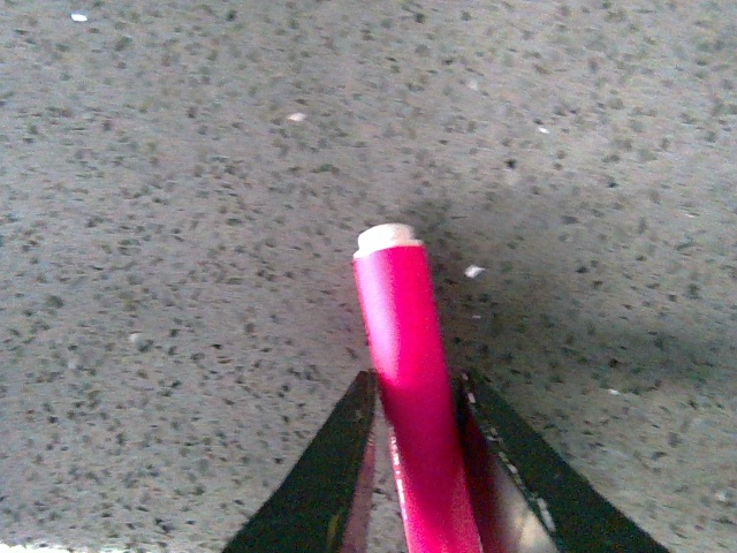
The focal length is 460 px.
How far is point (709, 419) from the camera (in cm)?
9.8
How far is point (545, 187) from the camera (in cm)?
10.4
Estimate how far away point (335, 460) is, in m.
0.070
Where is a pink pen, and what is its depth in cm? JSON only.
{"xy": [389, 259], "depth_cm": 9.0}
